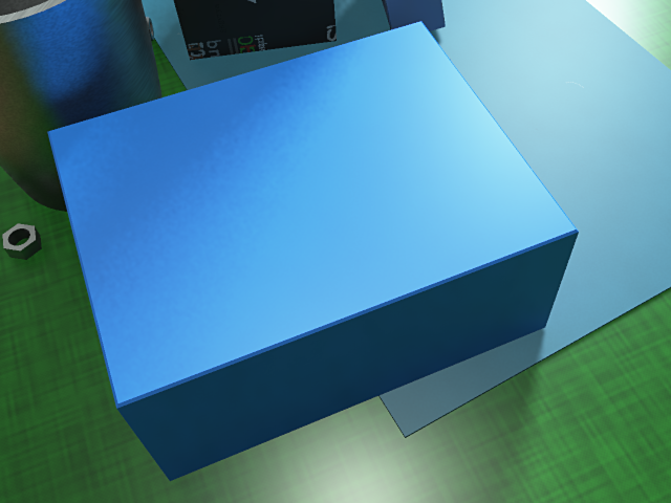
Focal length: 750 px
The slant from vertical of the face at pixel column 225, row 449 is 0°.
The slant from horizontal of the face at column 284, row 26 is 90°.
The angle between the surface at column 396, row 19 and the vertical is 0°.
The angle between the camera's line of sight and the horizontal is 55°.
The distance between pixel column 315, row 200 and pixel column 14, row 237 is 15 centimeters.
